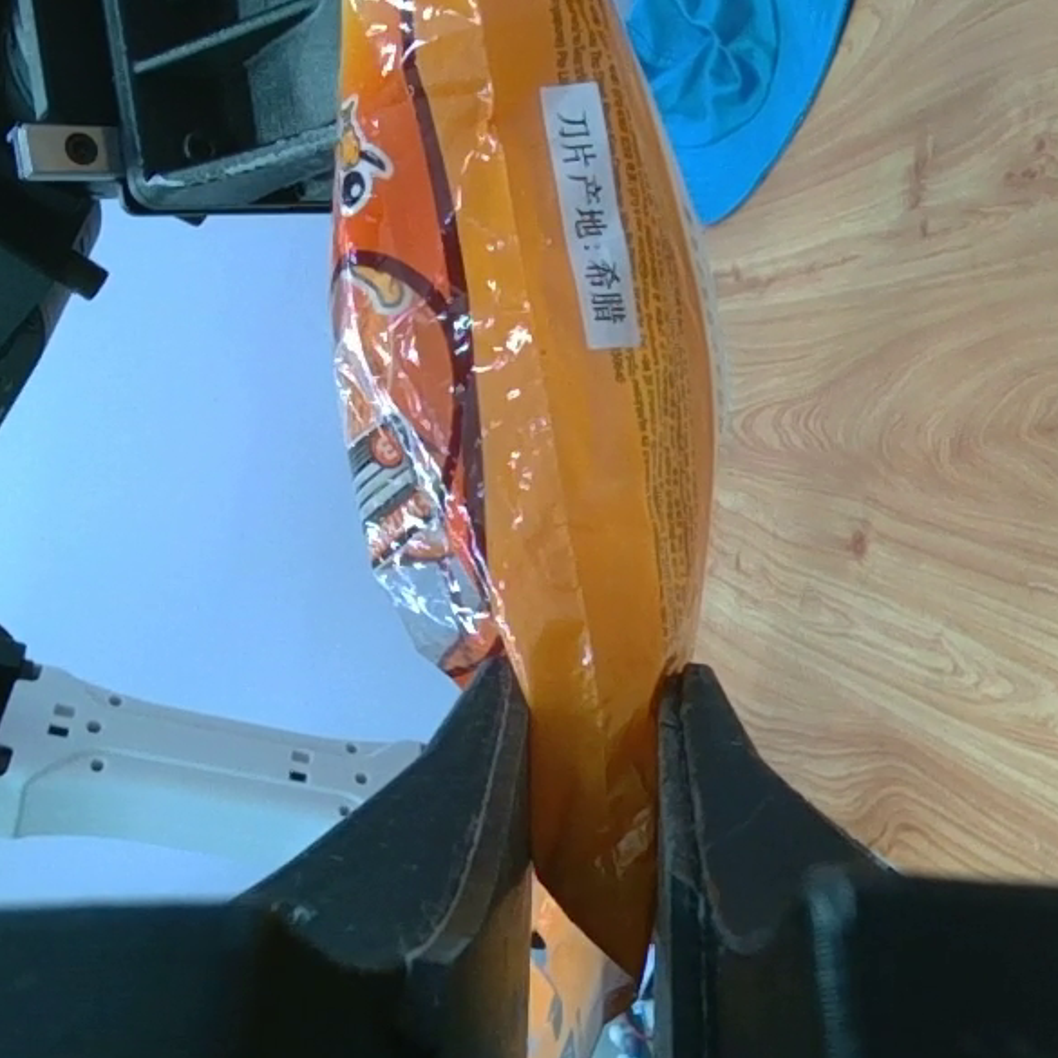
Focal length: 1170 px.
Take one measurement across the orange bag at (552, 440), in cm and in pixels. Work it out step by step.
Real size ≈ 4.5 cm
Edges: (349, 440), (713, 440)
Apparent size = 713 − 349 = 364 px
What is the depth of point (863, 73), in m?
0.606
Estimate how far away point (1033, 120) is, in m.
0.449
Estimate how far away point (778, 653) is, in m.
0.576
